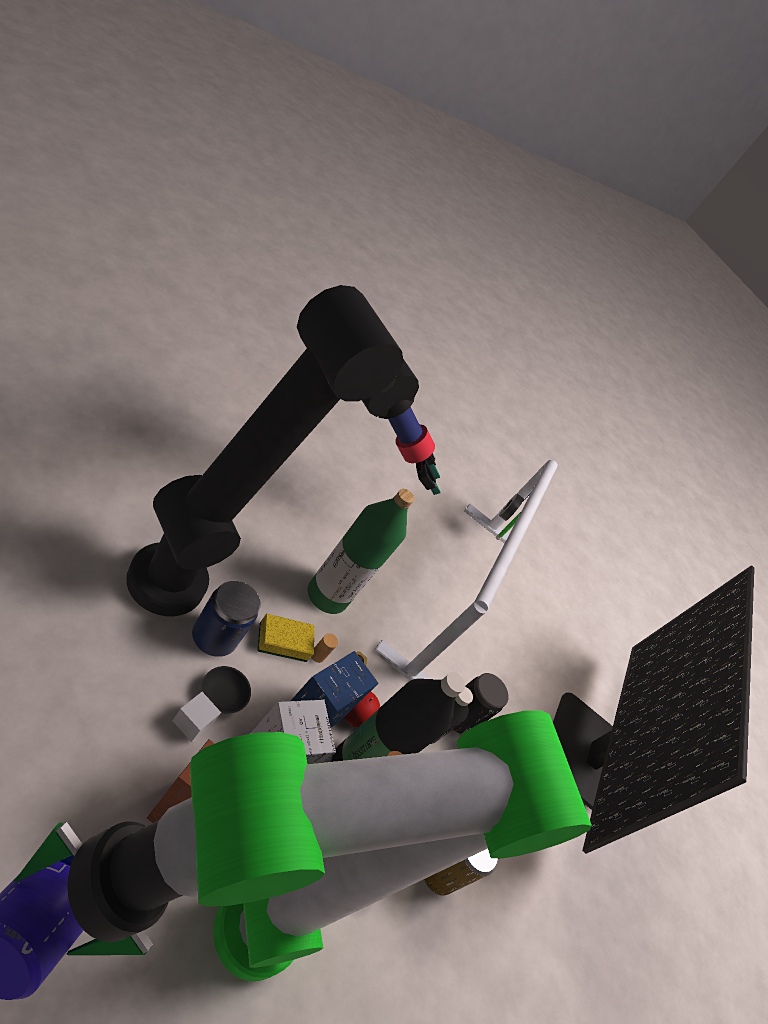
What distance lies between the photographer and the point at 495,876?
116.1cm

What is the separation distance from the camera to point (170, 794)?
0.89 meters

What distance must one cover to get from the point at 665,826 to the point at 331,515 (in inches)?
36.74

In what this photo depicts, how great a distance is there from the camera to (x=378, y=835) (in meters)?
0.53

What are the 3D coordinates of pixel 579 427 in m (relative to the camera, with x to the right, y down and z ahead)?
(0.658, -0.284, 2.350)

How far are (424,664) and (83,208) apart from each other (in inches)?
55.91

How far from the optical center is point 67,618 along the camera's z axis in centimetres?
108.1

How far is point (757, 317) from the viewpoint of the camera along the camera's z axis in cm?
465.2

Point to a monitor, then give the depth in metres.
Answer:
(668, 720), 1.225 metres

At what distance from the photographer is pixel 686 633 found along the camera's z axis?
1401mm

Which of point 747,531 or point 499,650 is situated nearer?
point 499,650

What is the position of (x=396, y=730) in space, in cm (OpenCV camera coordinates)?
(1.8, 31.4, 100.4)

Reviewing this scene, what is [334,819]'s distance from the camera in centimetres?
51.7

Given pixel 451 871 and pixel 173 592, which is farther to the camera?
pixel 173 592

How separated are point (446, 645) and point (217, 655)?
0.40 metres

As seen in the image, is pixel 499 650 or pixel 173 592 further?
pixel 499 650

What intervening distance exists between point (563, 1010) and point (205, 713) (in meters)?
0.72

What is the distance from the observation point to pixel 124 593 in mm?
1154
